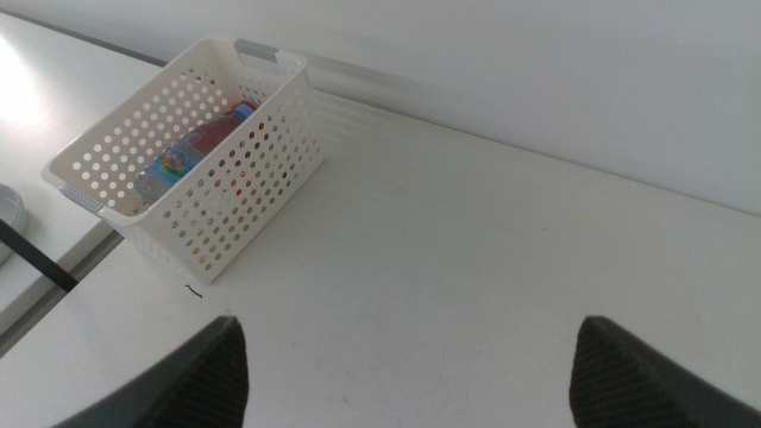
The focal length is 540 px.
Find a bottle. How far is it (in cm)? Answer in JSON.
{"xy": [194, 146], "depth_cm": 60.4}
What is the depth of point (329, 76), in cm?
77.0
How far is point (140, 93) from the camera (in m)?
0.63
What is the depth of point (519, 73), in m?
0.58
